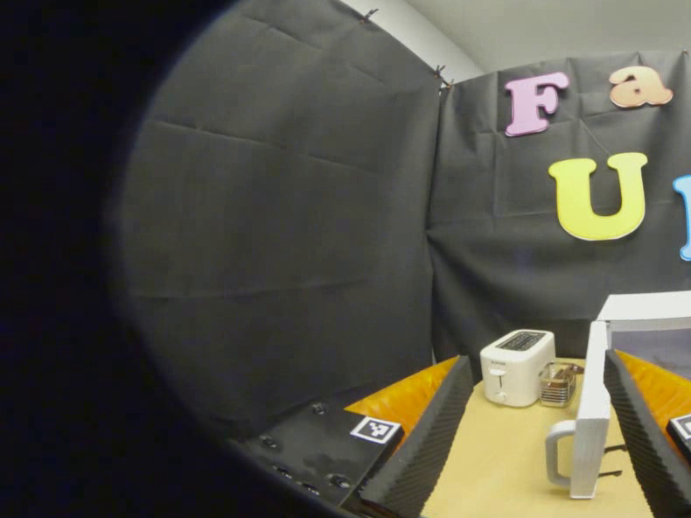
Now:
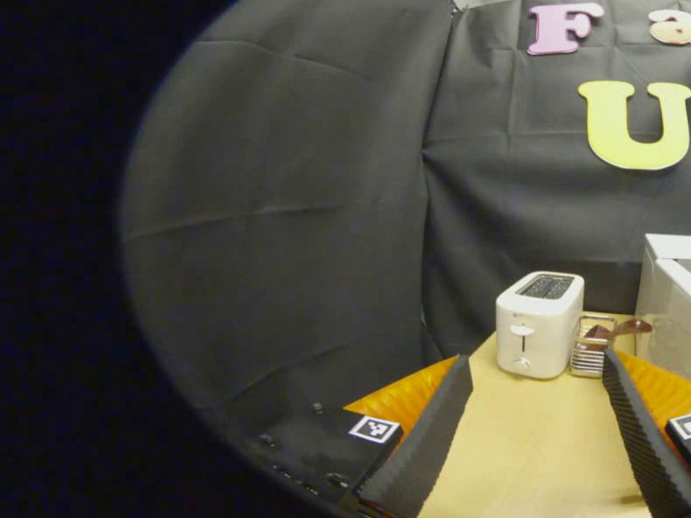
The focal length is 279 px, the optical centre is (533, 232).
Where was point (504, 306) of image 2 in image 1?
[486, 356]
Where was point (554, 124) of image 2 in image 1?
[531, 205]
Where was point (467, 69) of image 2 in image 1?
[456, 153]
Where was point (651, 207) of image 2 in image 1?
[617, 270]
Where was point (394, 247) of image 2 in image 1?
[408, 310]
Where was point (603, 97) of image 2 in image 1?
[570, 176]
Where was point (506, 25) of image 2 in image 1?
[486, 104]
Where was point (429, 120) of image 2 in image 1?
[430, 203]
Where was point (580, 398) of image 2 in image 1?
[549, 422]
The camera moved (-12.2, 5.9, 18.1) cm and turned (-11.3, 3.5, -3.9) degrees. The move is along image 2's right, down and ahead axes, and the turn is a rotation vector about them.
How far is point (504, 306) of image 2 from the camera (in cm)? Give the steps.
Match in image 1: (486, 356)
Lens distortion: too large to triangulate
Estimated depth ≈ 47.5 cm
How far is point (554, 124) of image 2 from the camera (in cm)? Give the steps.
Match in image 1: (531, 205)
Lens distortion: too large to triangulate
Estimated depth ≈ 79.2 cm
